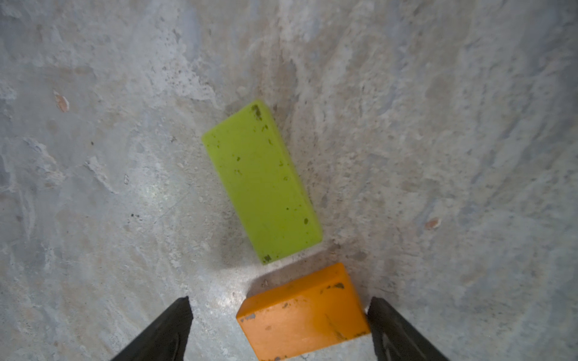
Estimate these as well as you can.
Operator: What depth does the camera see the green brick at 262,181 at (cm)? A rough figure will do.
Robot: 8 centimetres or so.
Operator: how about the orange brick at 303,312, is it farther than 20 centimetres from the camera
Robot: no
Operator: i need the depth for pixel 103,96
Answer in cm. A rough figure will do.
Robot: About 11 centimetres.
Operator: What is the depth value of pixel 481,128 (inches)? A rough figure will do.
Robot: About 3 inches.
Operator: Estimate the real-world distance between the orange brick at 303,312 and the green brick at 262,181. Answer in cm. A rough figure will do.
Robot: Looks like 6 centimetres.
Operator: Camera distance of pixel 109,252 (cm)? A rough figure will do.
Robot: It's 13 centimetres away.
